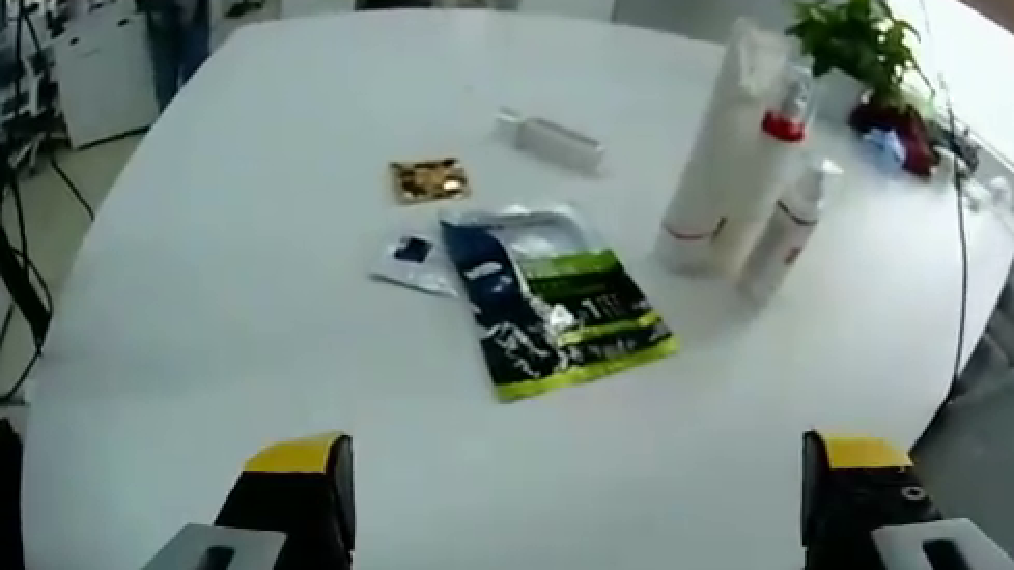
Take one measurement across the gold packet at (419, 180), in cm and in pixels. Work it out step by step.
Physical size ≈ 6.4 cm
Opposite edges: (393, 183), (468, 177)
Apparent size = √((468 − 393)² + (183 − 177)²) = 75 px
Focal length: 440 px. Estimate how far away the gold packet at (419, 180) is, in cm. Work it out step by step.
Distance from the camera = focal length × physical size ÷ apparent size = 440 × 6.4 ÷ 75 = 37.5 cm
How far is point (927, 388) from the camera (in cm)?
27.4
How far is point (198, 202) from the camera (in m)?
0.27
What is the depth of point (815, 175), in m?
0.25
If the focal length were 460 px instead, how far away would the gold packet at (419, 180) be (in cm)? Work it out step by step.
Distance from the camera = focal length × physical size ÷ apparent size = 460 × 6.4 ÷ 75 = 39.3 cm
